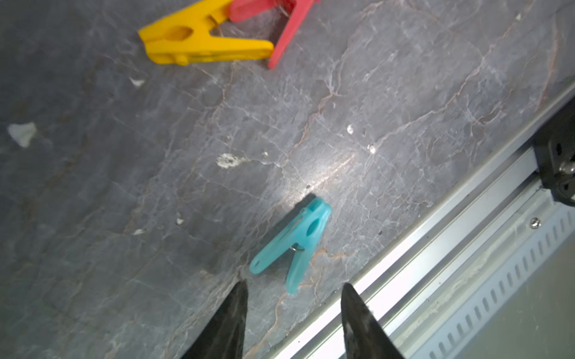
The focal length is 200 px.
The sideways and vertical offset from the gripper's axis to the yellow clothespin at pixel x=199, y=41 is 0.040 m left and 0.098 m up.
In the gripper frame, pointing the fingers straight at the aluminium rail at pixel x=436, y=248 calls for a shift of 0.113 m right and 0.030 m down.
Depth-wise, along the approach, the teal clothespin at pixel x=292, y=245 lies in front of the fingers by 0.023 m.
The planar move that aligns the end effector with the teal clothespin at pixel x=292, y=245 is 0.000 m left and 0.005 m up.
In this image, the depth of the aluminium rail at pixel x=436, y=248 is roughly 0.158 m.
